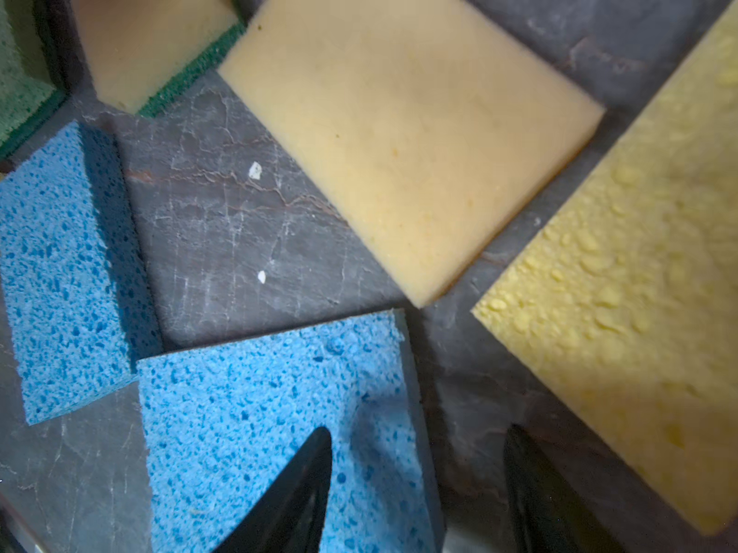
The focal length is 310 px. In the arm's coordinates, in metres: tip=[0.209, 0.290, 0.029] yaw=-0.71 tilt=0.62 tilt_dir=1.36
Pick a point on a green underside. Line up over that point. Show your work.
Green underside: at (211, 56)
Where the gripper would land: (413, 440)
Offset right in the image ≈ -0.098 m
Offset up in the image ≈ 0.145 m
Image right, in the arm's axes = (cos(yaw), sin(yaw)) = (cos(-0.71), sin(-0.71)) = (0.758, -0.652)
Image up, in the arm's axes = (-sin(yaw), cos(yaw)) = (0.652, 0.758)
Move = offset right × image right + offset up × image up = -0.098 × (0.758, -0.652) + 0.145 × (0.652, 0.758) = (0.020, 0.174) m
New position = tip + move = (0.209, 0.290) + (0.020, 0.174) = (0.229, 0.464) m
Distance to move = √(0.020² + 0.174²) = 0.175 m
Lined up before moving (within 0.02 m)? 0.175 ≥ 0.02, so no
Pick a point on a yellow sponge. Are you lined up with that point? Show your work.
Yellow sponge: at (678, 302)
Where the gripper would land: (413, 440)
Offset right in the image ≈ 0.070 m
Offset up in the image ≈ 0.041 m
Image right, in the arm's axes = (cos(yaw), sin(yaw)) = (cos(-0.71), sin(-0.71)) = (0.758, -0.652)
Image up, in the arm's axes = (-sin(yaw), cos(yaw)) = (0.652, 0.758)
Move = offset right × image right + offset up × image up = 0.070 × (0.758, -0.652) + 0.041 × (0.652, 0.758) = (0.080, -0.015) m
New position = tip + move = (0.209, 0.290) + (0.080, -0.015) = (0.289, 0.275) m
Distance to move = √(0.080² + (-0.015)²) = 0.081 m
Lined up (within 0.02 m)? 0.081 ≥ 0.02, so no
